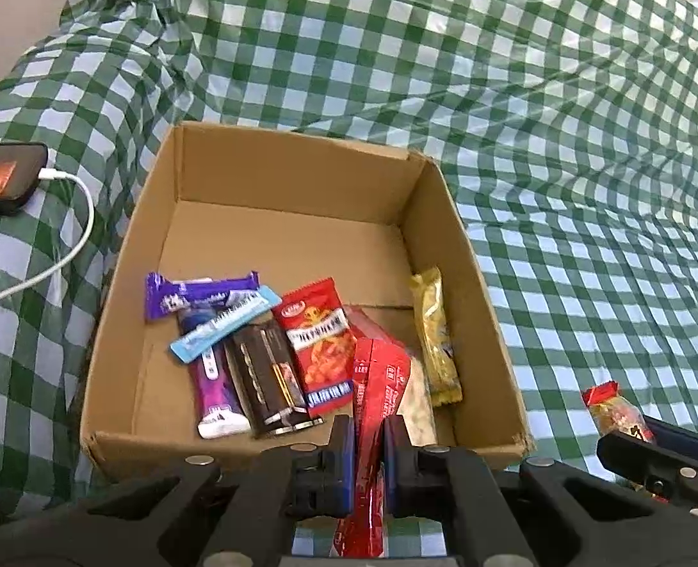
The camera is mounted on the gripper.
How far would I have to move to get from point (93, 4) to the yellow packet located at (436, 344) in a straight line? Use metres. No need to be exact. 0.74 m
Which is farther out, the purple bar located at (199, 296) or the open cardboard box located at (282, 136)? The open cardboard box
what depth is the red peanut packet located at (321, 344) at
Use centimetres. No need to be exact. 39 cm
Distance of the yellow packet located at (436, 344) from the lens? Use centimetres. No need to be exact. 40 cm
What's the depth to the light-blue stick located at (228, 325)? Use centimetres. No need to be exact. 39 cm
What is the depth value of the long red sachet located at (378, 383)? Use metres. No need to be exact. 0.15 m
